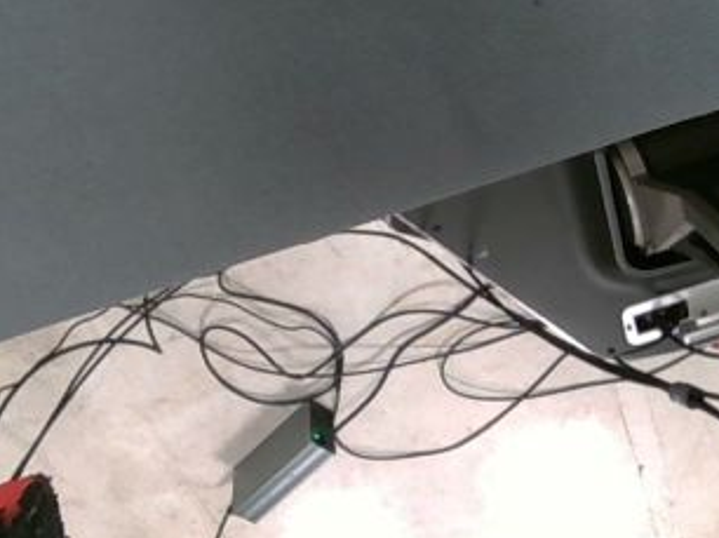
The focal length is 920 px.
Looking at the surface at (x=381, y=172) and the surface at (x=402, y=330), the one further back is the surface at (x=402, y=330).
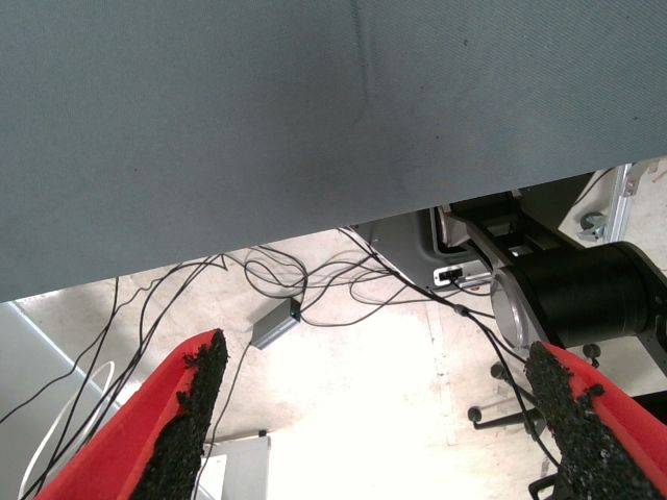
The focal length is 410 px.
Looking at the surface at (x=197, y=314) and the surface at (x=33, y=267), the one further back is the surface at (x=197, y=314).
